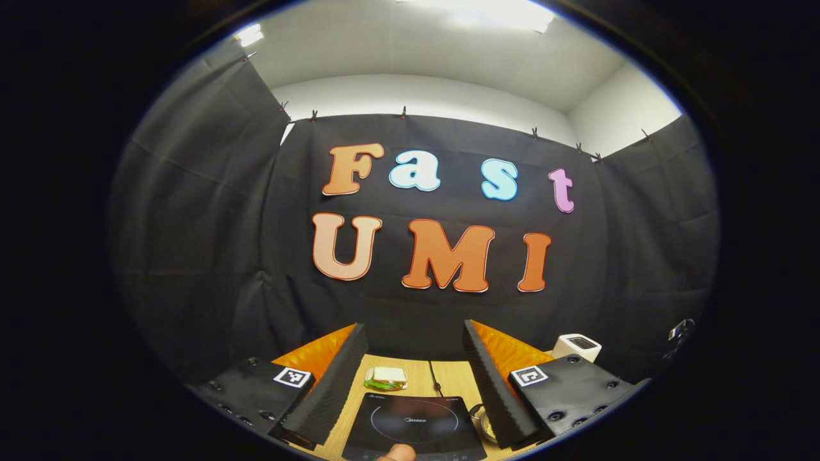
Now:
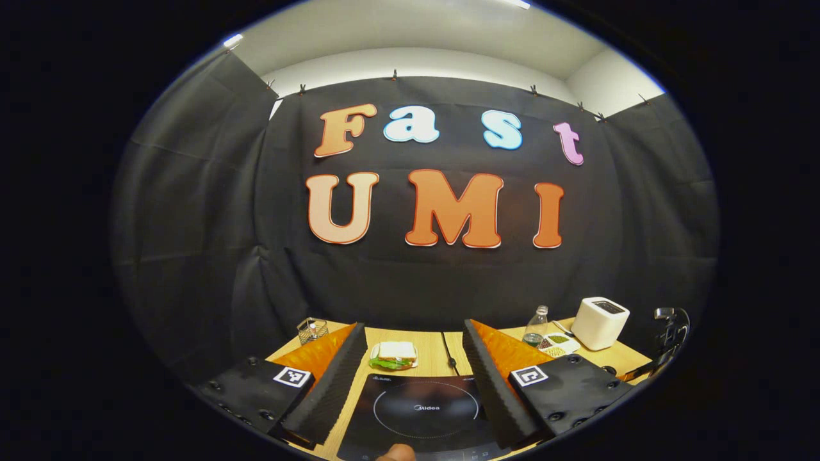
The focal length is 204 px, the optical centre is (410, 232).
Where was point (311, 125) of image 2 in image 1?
[320, 158]
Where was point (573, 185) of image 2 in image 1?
[560, 233]
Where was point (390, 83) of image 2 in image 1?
[399, 122]
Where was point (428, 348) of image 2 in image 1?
[416, 374]
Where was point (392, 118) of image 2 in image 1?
[398, 162]
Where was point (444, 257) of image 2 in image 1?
[436, 298]
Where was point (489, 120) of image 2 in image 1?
[488, 170]
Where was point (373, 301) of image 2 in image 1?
[367, 332]
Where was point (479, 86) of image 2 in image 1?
[483, 130]
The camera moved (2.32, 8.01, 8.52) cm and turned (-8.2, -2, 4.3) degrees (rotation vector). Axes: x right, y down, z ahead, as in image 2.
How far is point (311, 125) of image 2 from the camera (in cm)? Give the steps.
In image 1: (320, 158)
Lens distortion: too large to triangulate
Depth ≈ 83.6 cm
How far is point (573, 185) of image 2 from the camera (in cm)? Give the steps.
In image 1: (560, 233)
Lens distortion: too large to triangulate
Depth ≈ 73.3 cm
